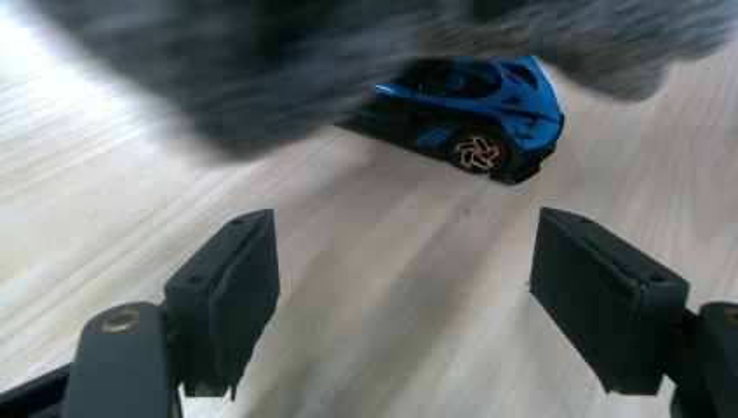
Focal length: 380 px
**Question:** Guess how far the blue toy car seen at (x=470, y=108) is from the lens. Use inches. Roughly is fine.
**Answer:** 6

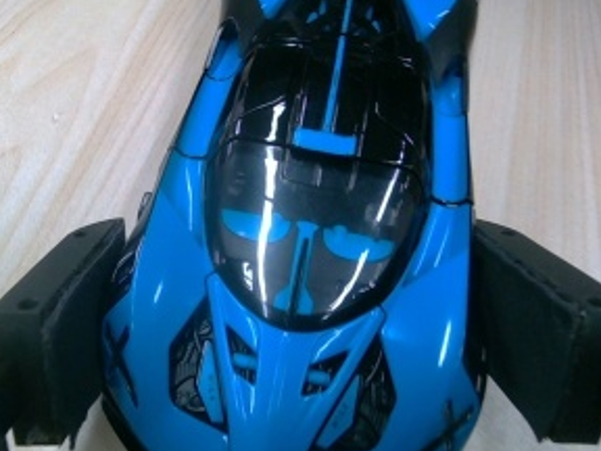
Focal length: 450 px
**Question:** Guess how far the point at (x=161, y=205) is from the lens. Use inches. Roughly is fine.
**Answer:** 3

